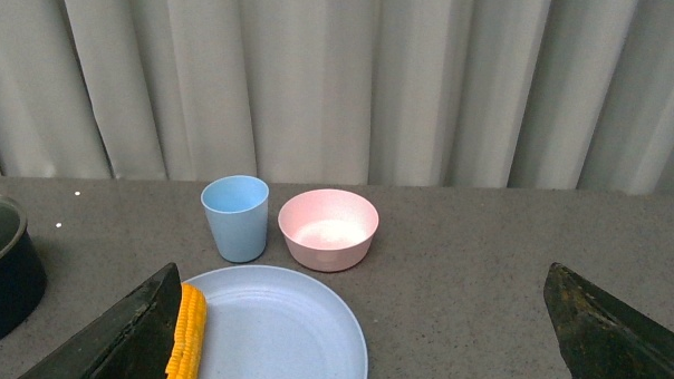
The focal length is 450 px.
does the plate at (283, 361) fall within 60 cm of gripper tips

Yes

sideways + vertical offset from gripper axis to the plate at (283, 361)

Left: 3.9 cm, down: 28.3 cm

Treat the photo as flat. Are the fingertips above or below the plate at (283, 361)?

Above

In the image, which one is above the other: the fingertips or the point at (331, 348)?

The fingertips

